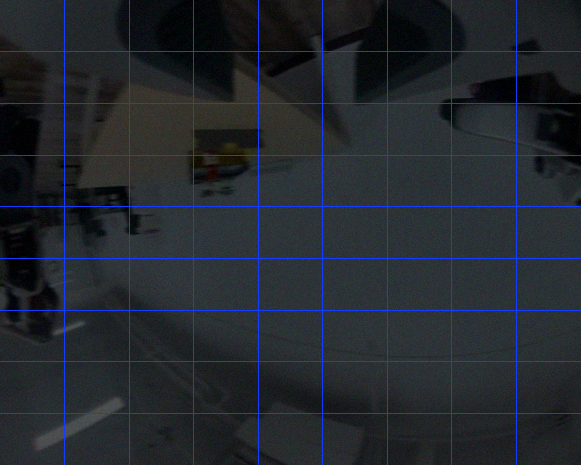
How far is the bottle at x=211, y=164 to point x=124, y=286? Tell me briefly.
~5.74 m
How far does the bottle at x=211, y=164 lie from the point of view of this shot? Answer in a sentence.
It's roughly 0.59 m from the lens.
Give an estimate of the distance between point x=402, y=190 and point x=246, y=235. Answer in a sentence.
That's roughly 1.19 m.
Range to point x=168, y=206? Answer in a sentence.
It's 2.19 m away.
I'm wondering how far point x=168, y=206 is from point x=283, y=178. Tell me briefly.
Just about 1.70 m.
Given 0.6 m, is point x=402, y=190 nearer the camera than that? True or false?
False.
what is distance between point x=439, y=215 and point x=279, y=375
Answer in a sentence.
It comes to 2.09 m.
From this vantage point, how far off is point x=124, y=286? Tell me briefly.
Roughly 4.32 m from the viewpoint.
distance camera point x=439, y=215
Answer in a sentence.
It's 0.90 m away.
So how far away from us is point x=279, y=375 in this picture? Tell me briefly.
About 1.92 m from the camera.
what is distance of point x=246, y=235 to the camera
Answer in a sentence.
It's roughly 1.61 m from the lens.
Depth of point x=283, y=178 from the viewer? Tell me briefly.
Around 1.31 m.
